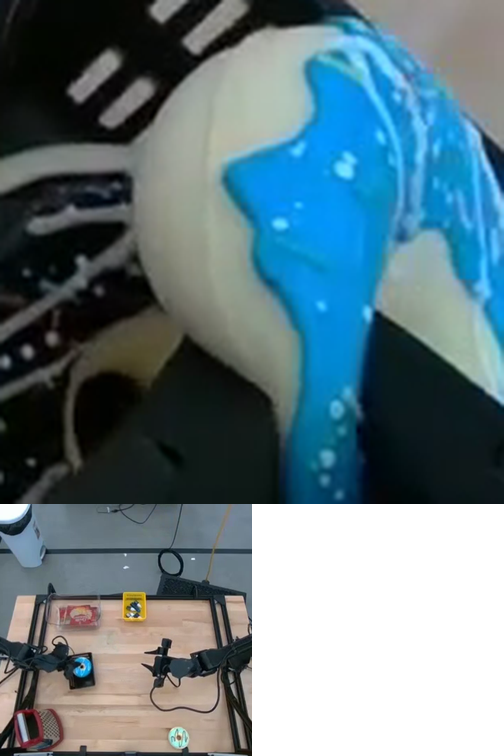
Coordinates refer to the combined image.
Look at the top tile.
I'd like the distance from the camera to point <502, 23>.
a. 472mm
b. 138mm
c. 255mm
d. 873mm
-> c
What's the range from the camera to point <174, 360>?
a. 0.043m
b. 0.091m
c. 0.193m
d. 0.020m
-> b
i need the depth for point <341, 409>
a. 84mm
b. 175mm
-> a
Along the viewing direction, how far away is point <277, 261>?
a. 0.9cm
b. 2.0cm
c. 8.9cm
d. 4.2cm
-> c
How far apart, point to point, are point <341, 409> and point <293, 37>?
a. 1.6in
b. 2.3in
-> a
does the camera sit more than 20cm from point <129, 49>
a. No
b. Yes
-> a
